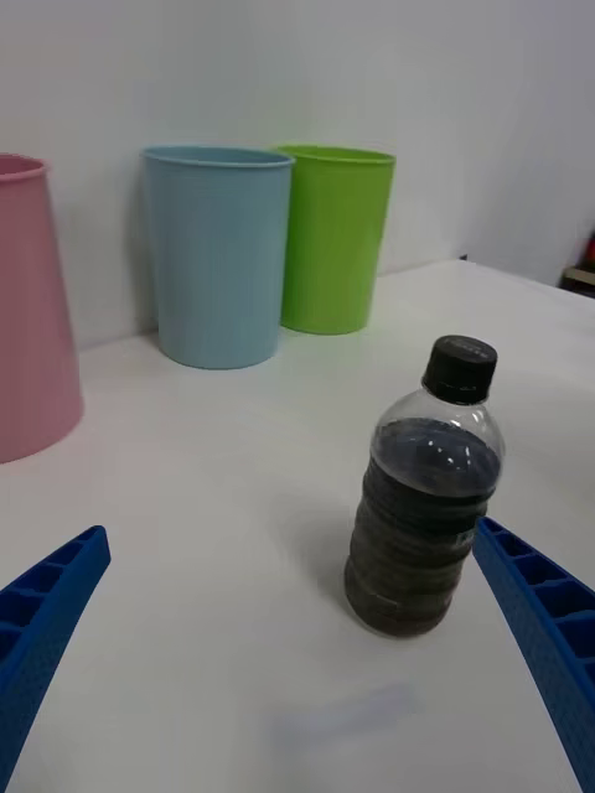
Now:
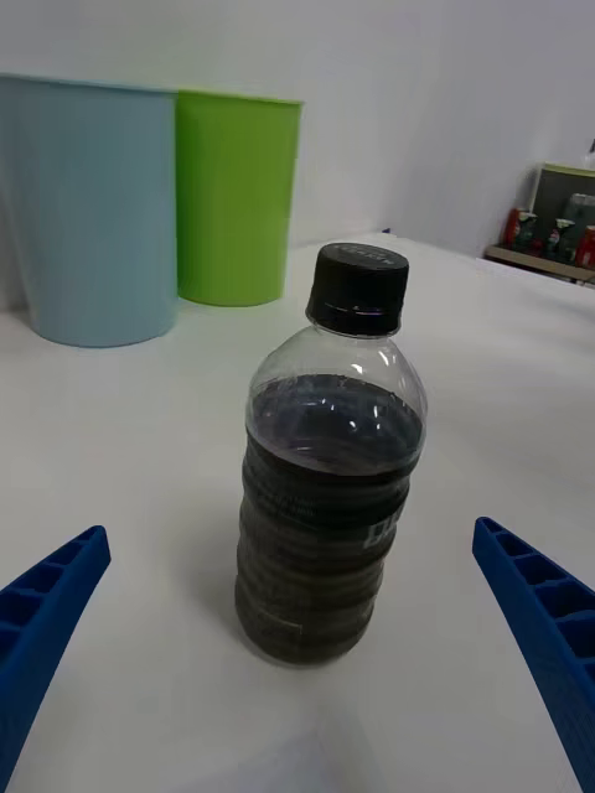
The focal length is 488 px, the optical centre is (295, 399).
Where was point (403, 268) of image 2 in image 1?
[493, 360]
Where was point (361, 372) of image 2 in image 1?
[458, 426]
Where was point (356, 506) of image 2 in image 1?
[449, 518]
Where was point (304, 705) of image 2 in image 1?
[398, 664]
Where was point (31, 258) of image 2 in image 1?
[170, 296]
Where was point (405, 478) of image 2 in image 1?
[485, 502]
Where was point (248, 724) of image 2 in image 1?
[357, 672]
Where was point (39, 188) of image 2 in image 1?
[183, 244]
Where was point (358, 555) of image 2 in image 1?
[447, 554]
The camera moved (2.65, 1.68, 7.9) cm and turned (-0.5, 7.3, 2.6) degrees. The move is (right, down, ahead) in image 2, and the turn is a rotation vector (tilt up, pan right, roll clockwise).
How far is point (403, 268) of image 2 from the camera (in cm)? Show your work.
In image 1: (493, 360)
Lens distortion: small
Without the rotation = (493, 360) rotated by (0.5, -7.3, -2.6) degrees = (422, 350)
Disparity in y = 350 − 268 = 82 px
Pixels from centre = 350 − 399 = -49 px
Depth = (focal length × move down − pixels from centre × move ahead) ÷ disparity = (488 × 1.68 − (-49) × 7.9) ÷ 82 = (819.84 − (-387.1)) ÷ 82 = 1206.94 ÷ 82 = 14.7 cm
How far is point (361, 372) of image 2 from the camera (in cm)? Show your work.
In image 1: (458, 426)
Lens distortion: small
Without the rotation = (458, 426) rotated by (0.5, -7.3, -2.6) degrees = (392, 415)
Disparity in y = 415 − 372 = 43 px
Pixels from centre = 415 − 399 = 16 px
Depth = (focal length × move down − pixels from centre × move ahead) ÷ disparity = (488 × 1.68 − 16 × 7.9) ÷ 43 = (819.84 − 126.4) ÷ 43 = 693.44 ÷ 43 = 16.1 cm
